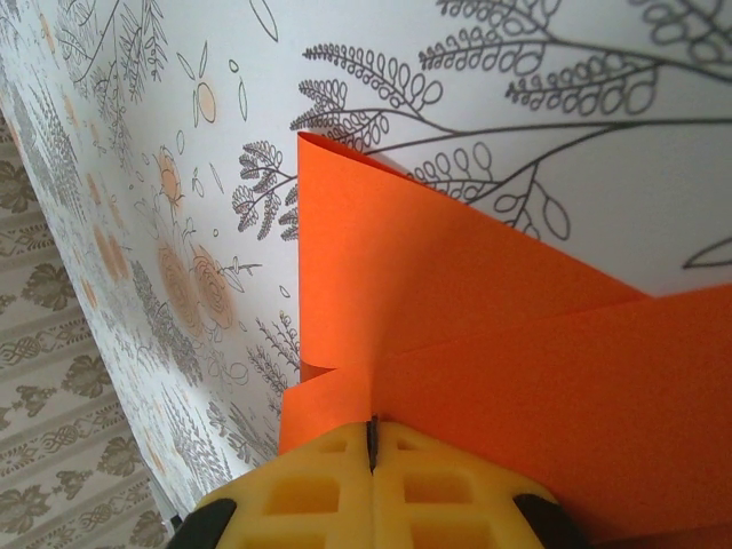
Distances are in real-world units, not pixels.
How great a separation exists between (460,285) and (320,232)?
31 millimetres

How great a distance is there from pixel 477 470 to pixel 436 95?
0.055 meters

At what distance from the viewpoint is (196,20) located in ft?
0.316

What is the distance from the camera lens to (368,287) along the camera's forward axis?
0.078m

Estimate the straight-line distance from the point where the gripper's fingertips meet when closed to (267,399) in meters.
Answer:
0.061

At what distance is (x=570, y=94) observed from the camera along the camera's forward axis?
0.044 m

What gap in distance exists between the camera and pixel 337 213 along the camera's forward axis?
7.7 cm

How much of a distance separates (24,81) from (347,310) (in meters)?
0.359

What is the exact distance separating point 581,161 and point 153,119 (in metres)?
0.133

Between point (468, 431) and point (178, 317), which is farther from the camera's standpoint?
point (178, 317)

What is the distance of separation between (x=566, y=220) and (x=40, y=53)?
295mm

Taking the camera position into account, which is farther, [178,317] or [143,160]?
[178,317]

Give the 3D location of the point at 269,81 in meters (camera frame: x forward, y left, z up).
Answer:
(0.083, 0.019, 0.036)

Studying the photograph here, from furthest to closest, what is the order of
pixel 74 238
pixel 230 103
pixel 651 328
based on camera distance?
pixel 74 238 > pixel 230 103 > pixel 651 328

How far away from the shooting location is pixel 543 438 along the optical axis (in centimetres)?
6.0

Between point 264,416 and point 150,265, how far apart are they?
0.329ft

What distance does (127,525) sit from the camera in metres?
0.699

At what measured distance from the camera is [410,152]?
6.3cm

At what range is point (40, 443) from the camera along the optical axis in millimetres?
619

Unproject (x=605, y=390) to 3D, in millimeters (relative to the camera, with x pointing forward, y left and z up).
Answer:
(51, -27, -13)

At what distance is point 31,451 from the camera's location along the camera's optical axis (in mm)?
612

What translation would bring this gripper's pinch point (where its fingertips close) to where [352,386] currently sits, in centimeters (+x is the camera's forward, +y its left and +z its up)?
(0.0, 0.5, 1.2)

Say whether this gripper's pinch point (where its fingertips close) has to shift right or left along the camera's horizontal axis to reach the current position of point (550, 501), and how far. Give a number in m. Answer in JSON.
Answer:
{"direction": "right", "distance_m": 0.023}

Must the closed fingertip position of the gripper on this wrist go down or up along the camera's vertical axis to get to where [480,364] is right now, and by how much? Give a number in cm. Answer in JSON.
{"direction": "up", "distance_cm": 2.3}

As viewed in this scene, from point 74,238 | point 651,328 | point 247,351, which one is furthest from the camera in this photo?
point 74,238

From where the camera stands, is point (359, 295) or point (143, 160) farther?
point (143, 160)

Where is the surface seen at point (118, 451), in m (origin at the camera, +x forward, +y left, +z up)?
(0.683, 0.388, -0.274)
